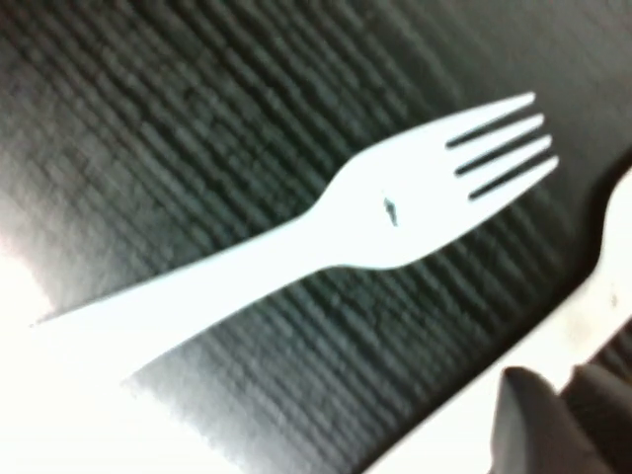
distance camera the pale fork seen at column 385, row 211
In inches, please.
Roughly 5.3 inches from the viewpoint.
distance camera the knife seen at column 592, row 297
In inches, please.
Roughly 5.6 inches from the viewpoint.
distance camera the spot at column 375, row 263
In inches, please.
Roughly 5.4 inches from the viewpoint.
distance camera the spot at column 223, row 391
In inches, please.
Roughly 6.0 inches from the viewpoint.
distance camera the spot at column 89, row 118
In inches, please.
Roughly 5.7 inches from the viewpoint.
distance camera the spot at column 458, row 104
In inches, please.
Roughly 5.5 inches from the viewpoint.
